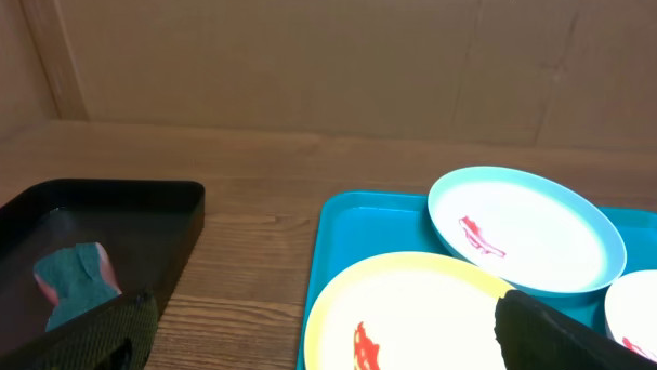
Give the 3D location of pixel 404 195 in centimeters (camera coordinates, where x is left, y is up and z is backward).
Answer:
(-9.1, -1.2, -42.2)

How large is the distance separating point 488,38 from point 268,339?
521 millimetres

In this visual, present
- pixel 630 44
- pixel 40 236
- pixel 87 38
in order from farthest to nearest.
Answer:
1. pixel 87 38
2. pixel 630 44
3. pixel 40 236

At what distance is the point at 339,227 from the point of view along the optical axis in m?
0.390

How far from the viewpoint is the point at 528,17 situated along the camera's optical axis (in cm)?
51.5

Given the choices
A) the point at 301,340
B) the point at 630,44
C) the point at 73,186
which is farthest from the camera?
the point at 630,44

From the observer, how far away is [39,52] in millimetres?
601

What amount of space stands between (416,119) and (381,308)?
0.395 m

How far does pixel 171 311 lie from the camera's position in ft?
0.952

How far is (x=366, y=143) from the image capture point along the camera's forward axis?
23.28 inches

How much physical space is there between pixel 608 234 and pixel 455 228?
150mm

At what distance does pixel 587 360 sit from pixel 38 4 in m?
0.789

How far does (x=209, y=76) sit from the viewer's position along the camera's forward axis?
1.957 feet

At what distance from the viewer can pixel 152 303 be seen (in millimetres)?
94

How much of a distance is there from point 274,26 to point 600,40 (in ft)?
1.625

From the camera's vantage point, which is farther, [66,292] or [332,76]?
[332,76]

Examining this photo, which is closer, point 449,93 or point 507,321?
point 507,321

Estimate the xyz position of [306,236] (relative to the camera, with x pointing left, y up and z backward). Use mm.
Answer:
(23, -55, -379)

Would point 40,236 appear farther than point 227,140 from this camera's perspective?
No

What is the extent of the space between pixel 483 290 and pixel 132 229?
35.0cm

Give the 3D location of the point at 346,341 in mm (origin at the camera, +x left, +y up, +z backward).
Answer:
(-14, -118, -265)

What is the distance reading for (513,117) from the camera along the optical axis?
0.589 metres

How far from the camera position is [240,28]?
0.555m
